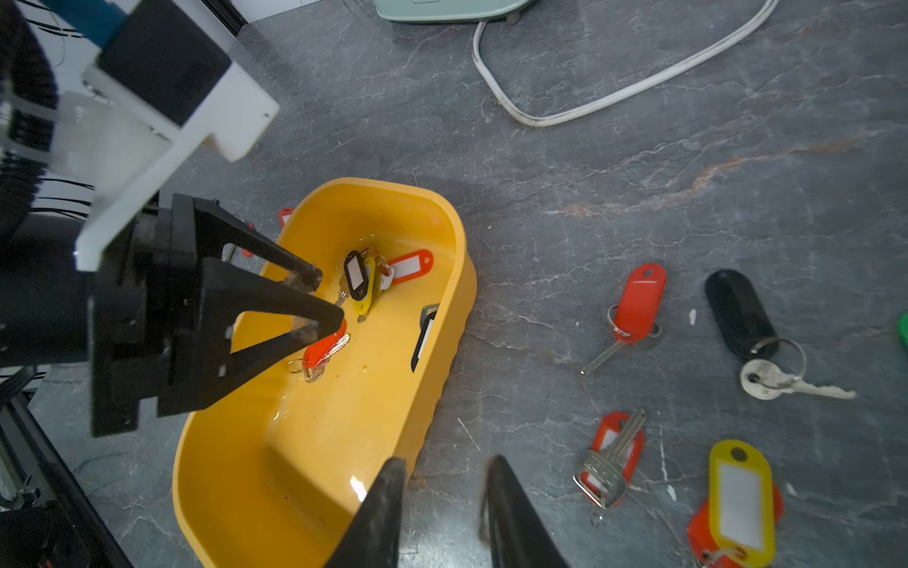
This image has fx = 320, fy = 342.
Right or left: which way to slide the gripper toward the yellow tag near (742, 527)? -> right
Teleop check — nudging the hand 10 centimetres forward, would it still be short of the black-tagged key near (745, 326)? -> no
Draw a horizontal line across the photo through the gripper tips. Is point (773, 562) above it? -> no
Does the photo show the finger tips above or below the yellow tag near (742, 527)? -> above
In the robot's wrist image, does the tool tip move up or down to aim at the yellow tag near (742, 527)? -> down
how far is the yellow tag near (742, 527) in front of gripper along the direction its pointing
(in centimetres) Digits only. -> 2
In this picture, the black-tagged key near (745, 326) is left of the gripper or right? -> right
